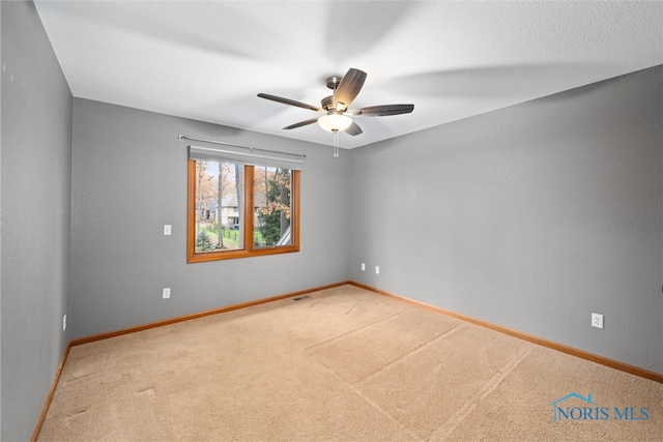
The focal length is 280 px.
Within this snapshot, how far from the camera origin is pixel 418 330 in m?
3.02

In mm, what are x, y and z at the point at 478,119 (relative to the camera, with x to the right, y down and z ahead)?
(1677, -1161, 3188)

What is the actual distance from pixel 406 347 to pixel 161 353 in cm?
226

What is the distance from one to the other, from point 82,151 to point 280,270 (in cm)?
257

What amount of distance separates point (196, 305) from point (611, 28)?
4.30 meters

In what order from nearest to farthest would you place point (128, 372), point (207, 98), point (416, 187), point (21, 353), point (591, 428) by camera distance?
point (21, 353), point (591, 428), point (128, 372), point (207, 98), point (416, 187)

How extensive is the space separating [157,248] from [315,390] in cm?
232

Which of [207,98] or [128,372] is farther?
[207,98]

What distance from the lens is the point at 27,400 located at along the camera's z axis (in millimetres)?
1447

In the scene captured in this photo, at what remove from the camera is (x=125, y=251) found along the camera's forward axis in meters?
2.92

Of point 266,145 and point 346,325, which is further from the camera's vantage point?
point 266,145

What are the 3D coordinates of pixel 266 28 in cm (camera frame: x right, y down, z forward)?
(-39, -116, 168)

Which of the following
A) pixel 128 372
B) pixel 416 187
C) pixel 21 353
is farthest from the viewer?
pixel 416 187

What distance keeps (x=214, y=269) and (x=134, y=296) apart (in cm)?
86

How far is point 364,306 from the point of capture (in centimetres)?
375

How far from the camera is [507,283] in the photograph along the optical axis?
2977mm

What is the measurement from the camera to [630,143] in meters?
2.24

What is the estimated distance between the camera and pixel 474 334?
9.65 feet

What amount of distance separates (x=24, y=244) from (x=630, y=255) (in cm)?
406

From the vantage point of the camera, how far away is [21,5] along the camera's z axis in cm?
133

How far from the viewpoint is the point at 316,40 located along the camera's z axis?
179 centimetres

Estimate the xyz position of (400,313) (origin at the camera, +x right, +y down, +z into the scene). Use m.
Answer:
(0.87, 1.17, 3.54)
